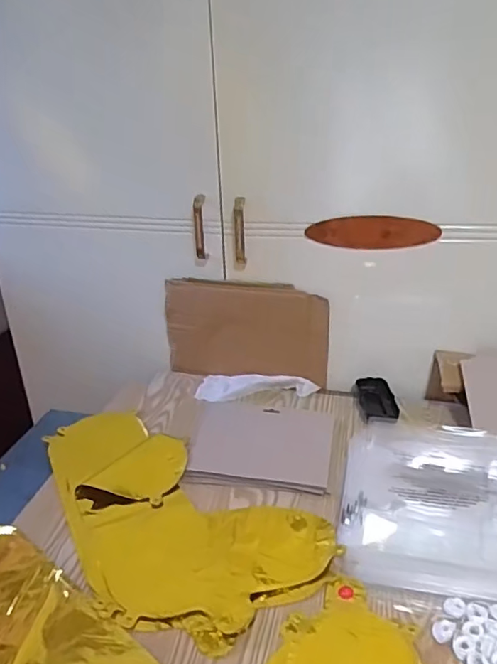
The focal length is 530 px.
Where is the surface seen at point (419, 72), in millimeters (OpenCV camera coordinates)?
(225, -343, 703)

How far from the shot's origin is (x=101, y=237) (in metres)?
1.32

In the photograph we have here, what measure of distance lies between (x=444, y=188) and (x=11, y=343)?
0.89m

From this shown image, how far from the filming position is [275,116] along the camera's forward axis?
76.4cm

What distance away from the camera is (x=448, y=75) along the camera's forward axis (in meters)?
0.69

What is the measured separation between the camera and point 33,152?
1152mm

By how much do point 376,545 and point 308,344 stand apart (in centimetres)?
37.2

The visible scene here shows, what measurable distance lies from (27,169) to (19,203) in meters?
0.08

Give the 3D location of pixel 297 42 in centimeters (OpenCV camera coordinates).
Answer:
(6.6, -39.1, 71.9)

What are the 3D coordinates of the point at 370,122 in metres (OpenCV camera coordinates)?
(0.171, -0.293, 0.747)

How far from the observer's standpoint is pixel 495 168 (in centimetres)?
73.7

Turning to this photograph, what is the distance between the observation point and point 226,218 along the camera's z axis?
85.1 centimetres

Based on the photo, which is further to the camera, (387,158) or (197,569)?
(387,158)

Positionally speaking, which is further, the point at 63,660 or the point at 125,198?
the point at 125,198

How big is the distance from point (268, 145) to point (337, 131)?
101 millimetres

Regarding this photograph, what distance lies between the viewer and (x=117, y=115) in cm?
136.6

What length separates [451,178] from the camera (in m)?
0.75

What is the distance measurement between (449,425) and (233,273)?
410 millimetres

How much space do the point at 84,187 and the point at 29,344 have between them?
40.0 cm

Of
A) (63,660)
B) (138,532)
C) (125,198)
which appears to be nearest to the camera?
(63,660)

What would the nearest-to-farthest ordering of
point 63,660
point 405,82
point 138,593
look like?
point 63,660 < point 138,593 < point 405,82

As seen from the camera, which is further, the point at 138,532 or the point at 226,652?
the point at 138,532

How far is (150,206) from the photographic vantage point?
1.45 metres
